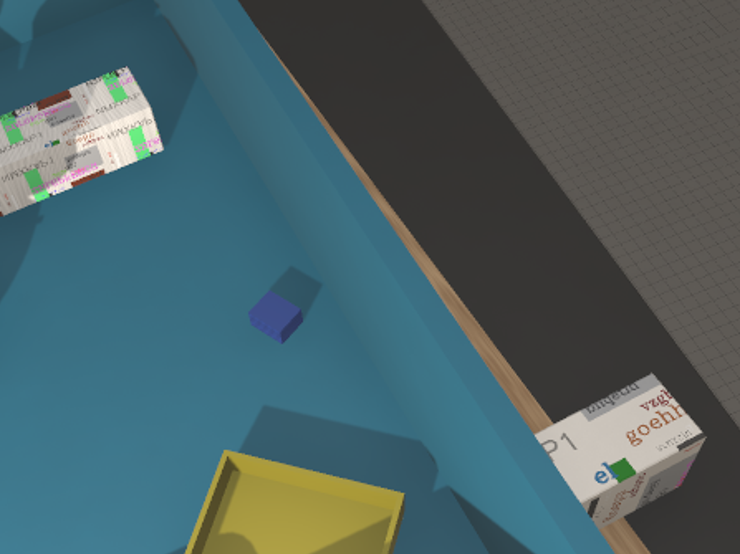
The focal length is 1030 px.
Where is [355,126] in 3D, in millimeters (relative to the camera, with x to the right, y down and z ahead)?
(-10, -100, 693)

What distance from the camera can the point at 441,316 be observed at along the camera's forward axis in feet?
1.50

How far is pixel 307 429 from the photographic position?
21.92 inches

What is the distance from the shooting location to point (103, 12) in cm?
76.9

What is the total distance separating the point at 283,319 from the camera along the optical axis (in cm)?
58.4

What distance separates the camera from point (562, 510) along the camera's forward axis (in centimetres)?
40.1

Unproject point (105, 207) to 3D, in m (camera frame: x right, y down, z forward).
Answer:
(-0.171, -0.045, 0.657)

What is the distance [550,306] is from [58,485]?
29.5 cm

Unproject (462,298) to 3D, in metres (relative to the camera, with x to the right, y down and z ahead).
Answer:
(0.054, 0.013, 0.608)

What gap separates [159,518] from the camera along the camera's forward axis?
528mm

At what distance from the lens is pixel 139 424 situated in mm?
562

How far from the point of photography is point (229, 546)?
0.52 meters

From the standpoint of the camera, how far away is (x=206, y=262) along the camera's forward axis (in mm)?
627
